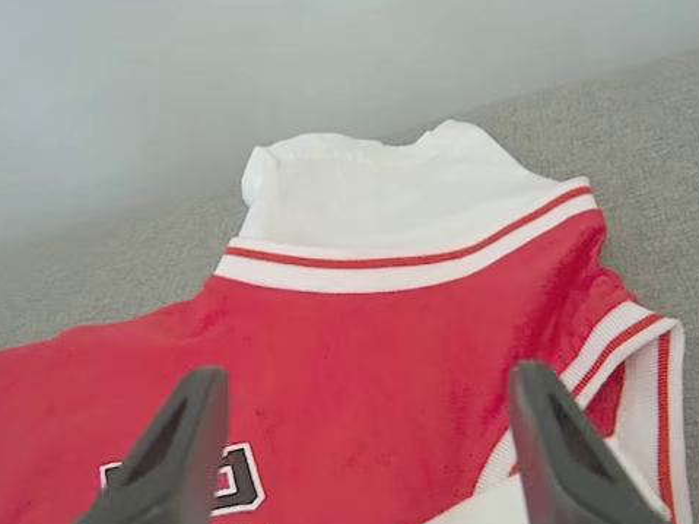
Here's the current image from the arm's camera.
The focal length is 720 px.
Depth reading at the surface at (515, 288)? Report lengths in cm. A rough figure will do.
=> Depth: 24 centimetres.
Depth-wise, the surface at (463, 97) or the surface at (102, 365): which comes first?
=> The nearer one is the surface at (102, 365).
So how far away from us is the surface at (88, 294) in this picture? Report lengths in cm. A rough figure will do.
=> I'd say 37 centimetres.
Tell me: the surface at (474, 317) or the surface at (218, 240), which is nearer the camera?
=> The surface at (474, 317) is closer to the camera.
